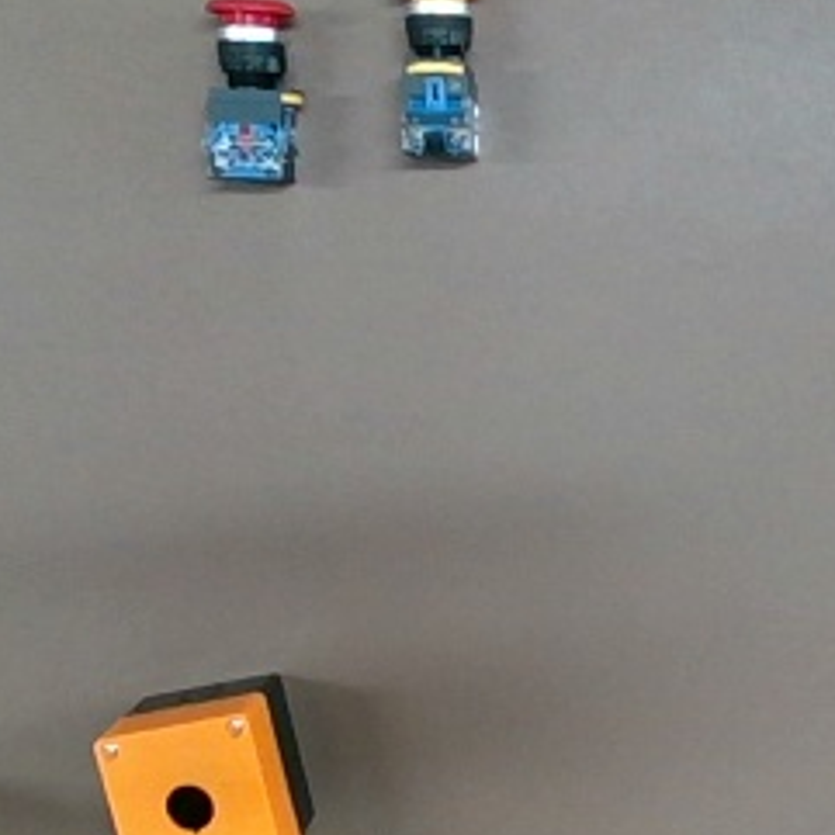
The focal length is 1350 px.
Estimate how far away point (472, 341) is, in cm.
62.5
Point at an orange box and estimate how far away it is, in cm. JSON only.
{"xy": [199, 763], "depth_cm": 59.5}
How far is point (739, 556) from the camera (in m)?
0.641
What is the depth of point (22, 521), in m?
0.642
